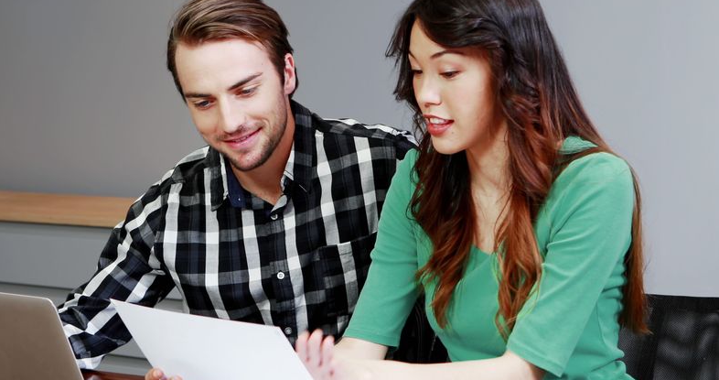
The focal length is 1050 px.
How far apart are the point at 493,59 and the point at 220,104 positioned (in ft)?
1.76

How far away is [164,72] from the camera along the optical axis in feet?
11.3

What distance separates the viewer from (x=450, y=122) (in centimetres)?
155

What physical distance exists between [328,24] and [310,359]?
6.41ft

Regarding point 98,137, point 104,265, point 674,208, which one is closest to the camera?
point 104,265

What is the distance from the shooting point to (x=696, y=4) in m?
2.70

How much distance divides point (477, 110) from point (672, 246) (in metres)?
1.43

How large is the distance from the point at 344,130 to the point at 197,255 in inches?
14.9

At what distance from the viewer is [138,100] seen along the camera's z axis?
11.5ft

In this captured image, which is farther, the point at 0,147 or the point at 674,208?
the point at 0,147

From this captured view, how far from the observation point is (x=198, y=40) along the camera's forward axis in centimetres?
186

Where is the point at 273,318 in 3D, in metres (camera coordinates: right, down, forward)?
(-0.16, 0.25, 2.01)

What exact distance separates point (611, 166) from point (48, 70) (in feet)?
8.43

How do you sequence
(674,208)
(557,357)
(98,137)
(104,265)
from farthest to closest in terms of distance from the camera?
1. (98,137)
2. (674,208)
3. (104,265)
4. (557,357)

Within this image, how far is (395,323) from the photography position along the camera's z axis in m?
1.74

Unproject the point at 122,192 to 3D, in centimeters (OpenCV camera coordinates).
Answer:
(-81, 1, 356)

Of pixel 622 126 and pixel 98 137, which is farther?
pixel 98 137

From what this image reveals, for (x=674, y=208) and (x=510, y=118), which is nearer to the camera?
(x=510, y=118)

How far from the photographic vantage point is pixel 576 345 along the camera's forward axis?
1577 mm

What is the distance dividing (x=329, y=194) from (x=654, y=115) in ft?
3.76

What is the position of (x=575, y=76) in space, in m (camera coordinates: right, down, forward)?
(0.58, -0.31, 2.85)

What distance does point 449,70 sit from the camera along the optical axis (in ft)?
5.08

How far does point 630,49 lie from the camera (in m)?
2.78
